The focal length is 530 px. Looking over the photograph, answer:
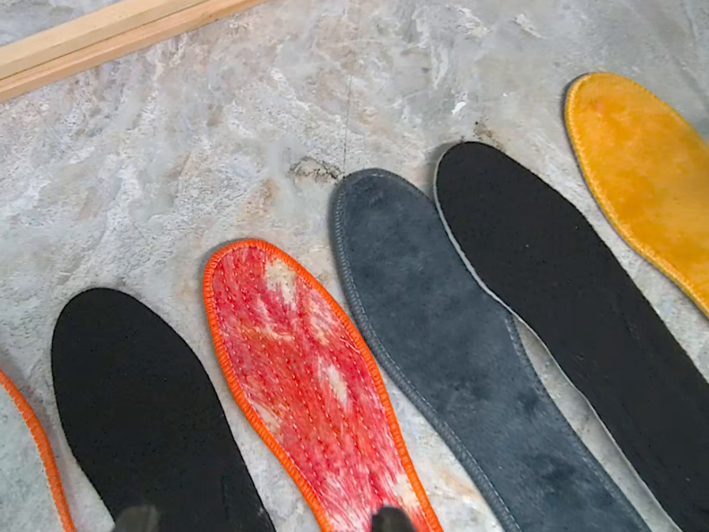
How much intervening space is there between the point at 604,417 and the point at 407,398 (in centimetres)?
10.0

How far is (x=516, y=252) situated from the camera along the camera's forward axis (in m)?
0.329

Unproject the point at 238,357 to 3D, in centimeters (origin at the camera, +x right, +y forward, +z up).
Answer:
(-6.5, 28.8, -4.7)

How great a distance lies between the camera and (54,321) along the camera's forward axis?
28.2cm

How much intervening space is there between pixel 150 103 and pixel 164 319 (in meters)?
0.136

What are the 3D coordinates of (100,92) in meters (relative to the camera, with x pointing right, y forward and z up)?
(-0.170, 0.324, 0.108)

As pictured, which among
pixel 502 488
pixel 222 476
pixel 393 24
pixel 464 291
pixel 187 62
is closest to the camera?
pixel 222 476

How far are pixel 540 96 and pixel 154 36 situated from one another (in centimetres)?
25.5

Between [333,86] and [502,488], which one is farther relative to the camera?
[333,86]

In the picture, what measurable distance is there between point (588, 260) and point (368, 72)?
0.170m

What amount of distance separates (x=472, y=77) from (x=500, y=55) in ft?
0.084

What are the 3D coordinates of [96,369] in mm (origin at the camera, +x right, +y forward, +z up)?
(-141, 275, -53)

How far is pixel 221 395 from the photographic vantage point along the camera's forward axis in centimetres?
28.7

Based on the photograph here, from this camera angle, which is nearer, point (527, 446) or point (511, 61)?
point (527, 446)

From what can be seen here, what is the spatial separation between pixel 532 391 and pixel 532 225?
8.9cm

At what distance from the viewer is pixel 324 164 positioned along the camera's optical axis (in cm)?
33.4

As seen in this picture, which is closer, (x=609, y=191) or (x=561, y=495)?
(x=561, y=495)

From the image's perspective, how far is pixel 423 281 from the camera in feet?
1.030

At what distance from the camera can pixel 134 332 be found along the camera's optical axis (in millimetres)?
282

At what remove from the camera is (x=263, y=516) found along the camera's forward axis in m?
0.268

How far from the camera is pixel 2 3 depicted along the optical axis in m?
0.331

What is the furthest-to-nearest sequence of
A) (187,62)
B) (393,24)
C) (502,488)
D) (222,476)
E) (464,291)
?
(393,24), (187,62), (464,291), (502,488), (222,476)

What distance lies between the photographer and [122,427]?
0.885ft
